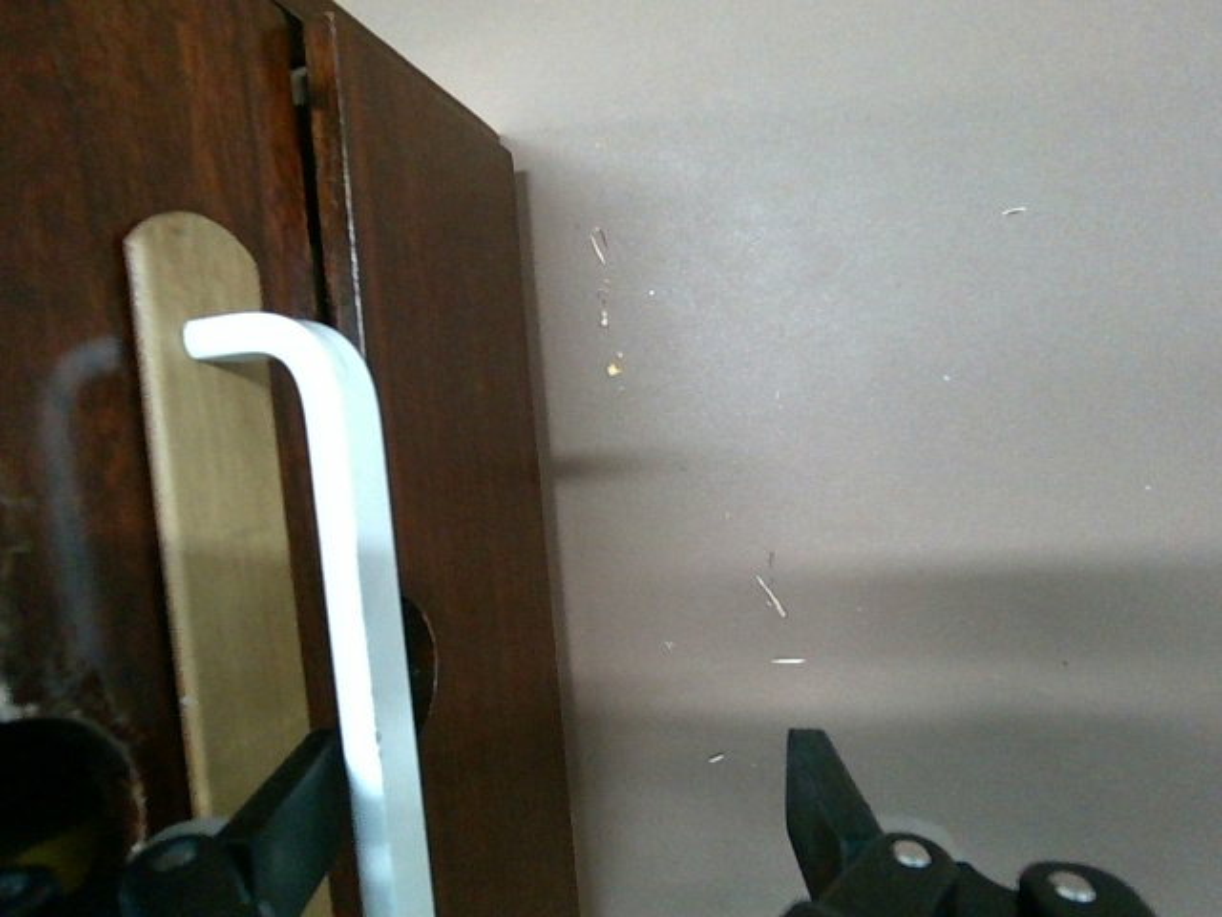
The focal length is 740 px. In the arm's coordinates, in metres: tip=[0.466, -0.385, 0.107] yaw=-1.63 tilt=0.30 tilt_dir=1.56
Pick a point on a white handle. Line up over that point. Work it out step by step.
White handle: pixel (329, 371)
Going straight down, the gripper lands at: (680, 603)
Offset right in the picture: about -0.027 m
Offset up in the picture: about 0.083 m
Picture right, in the arm's axes = (cos(yaw), sin(yaw)) = (cos(-1.63), sin(-1.63)) = (-0.059, -0.998)
Picture up, in the arm's axes = (-sin(yaw), cos(yaw)) = (0.998, -0.059)
Move = offset right * picture right + offset up * picture up = -0.027 * (-0.059, -0.998) + 0.083 * (0.998, -0.059) = (0.084, 0.022) m
New position = tip + move = (0.466, -0.385) + (0.084, 0.022) = (0.550, -0.363) m
Length of the move = sqrt(0.084^2 + 0.022^2) = 0.087 m
Already lined up (within 0.02 m)? 0.087 >= 0.02, so no
